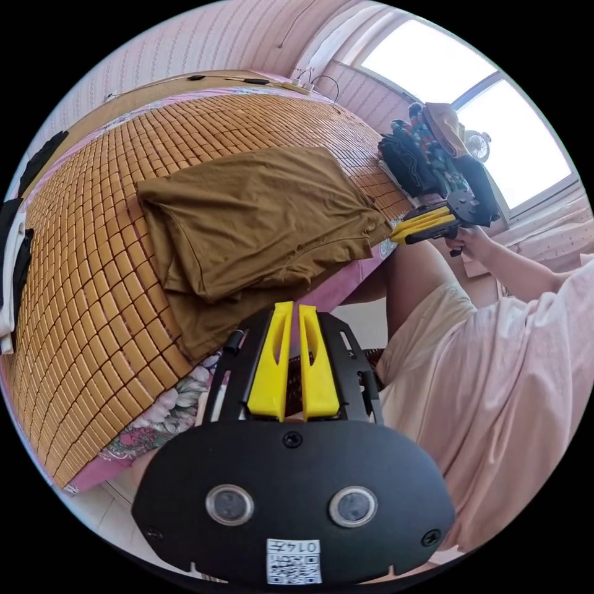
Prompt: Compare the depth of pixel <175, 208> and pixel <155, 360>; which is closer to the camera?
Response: pixel <155, 360>

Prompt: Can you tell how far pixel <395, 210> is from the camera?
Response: around 49.5 cm

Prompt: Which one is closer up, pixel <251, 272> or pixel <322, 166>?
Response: pixel <251, 272>

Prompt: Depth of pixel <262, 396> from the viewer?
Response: around 6.3 cm

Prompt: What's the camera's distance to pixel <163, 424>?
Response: around 17.3 cm

